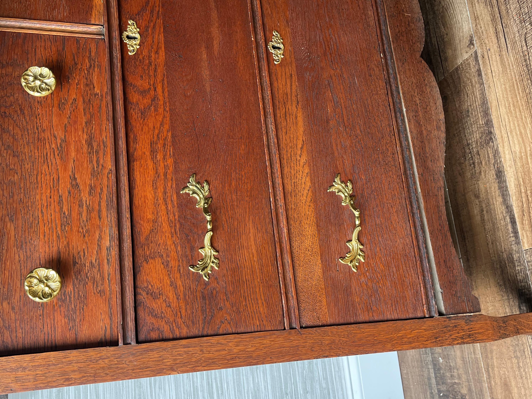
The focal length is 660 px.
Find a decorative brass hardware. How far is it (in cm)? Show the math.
Pixel: (208, 248)
Edge pixels: (193, 172), (209, 277)
Size in the image = sqrt((209 - 193)^2 + (277 - 172)^2) = 106 px
Real size ≈ 14.1 cm
Depth = focal length * real size / size in the image = 660 * 14.1 / 106 = 87.8 cm
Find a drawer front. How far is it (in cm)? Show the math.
Pixel: (39, 196)
Edge pixels: (36, 36), (45, 348)
Size in the image = sqrt((45 - 36)^2 + (348 - 36)^2) = 312 px
Real size ≈ 39.3 cm
Depth = focal length * real size / size in the image = 660 * 39.3 / 312 = 83.1 cm
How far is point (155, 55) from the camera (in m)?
0.918
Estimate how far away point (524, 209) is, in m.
1.171
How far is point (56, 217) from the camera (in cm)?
82.4
